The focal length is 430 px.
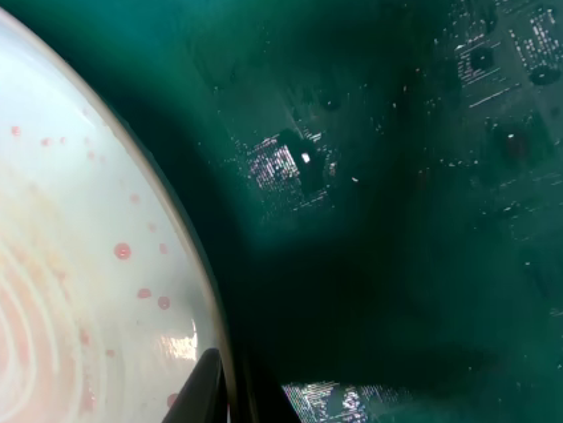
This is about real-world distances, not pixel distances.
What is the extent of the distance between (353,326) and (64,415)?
0.080 meters

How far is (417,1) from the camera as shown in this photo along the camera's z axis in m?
0.077

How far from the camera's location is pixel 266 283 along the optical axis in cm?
9.4

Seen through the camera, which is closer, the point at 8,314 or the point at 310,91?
the point at 310,91

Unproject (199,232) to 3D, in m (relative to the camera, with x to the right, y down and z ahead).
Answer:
(-0.018, 0.004, 0.091)

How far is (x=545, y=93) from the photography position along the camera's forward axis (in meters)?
0.078

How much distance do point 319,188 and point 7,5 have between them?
3.04 inches

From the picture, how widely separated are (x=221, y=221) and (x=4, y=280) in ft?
0.198

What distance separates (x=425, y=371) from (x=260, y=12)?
0.261ft

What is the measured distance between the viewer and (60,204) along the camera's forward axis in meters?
0.093

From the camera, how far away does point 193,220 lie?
3.56 inches

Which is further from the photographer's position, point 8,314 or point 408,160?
point 8,314

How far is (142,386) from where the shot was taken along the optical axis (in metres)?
0.102

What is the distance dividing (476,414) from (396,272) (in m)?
0.035

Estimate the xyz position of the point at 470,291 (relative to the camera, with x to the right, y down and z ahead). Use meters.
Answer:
(0.036, 0.016, 0.088)

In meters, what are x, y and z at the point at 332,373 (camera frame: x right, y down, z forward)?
(0.011, 0.036, 0.097)

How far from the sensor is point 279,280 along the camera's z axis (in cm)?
9.4

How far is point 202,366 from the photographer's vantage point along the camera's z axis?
0.081 meters

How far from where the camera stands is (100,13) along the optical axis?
0.280 feet

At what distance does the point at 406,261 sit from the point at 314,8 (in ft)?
0.167
